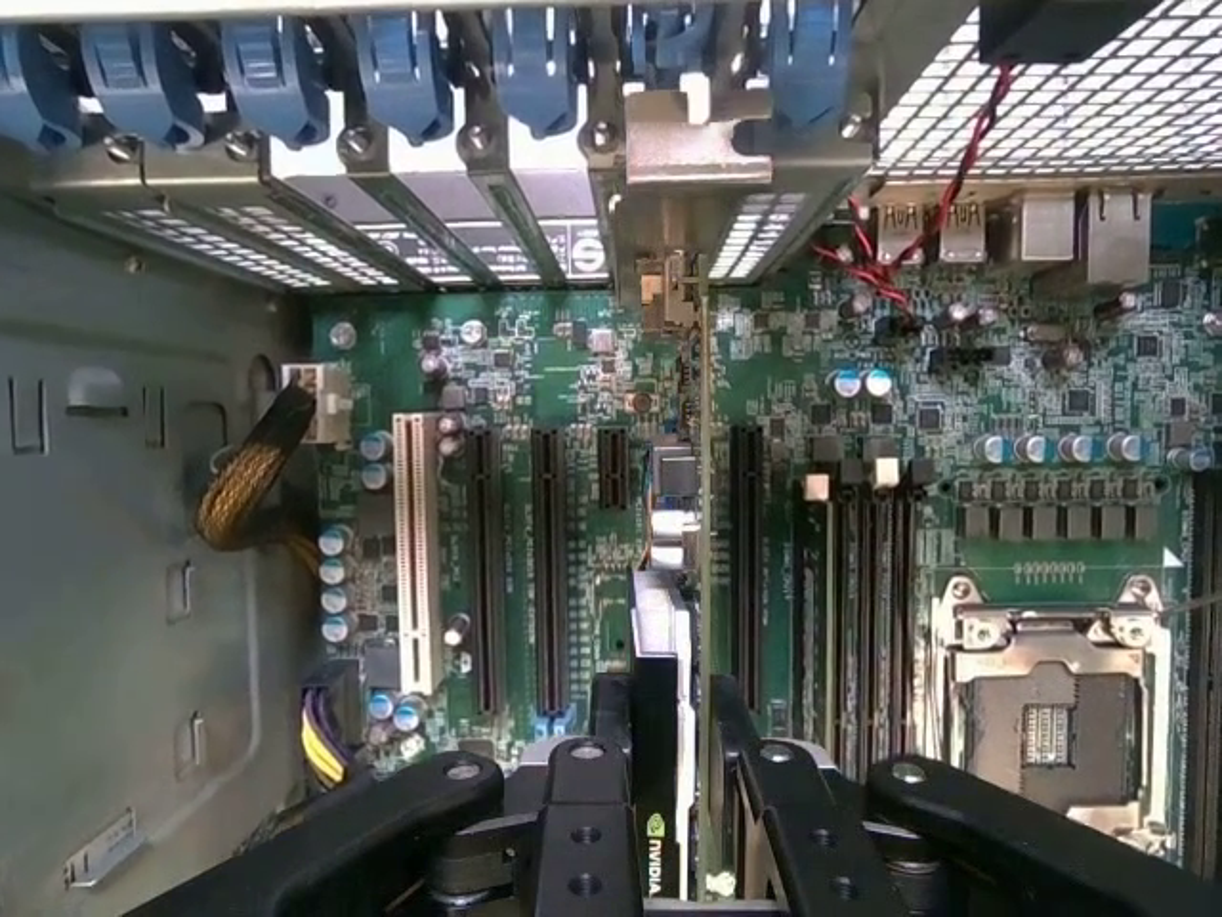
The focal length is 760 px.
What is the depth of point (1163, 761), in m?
0.23
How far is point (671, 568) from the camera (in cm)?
16.4
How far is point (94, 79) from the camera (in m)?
0.11
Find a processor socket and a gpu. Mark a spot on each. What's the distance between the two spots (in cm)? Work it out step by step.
Processor socket: pixel (1041, 717), depth: about 23.5 cm
Gpu: pixel (665, 631), depth: about 15.2 cm
Gap in the image plane: about 13.2 cm
Depth gap = 23.5 - 15.2 = 8.3 cm
Straight-line distance = sqrt(gap in the image plane^2 + depth gap^2) = sqrt(13.2^2 + 8.3^2) = 15.6 cm
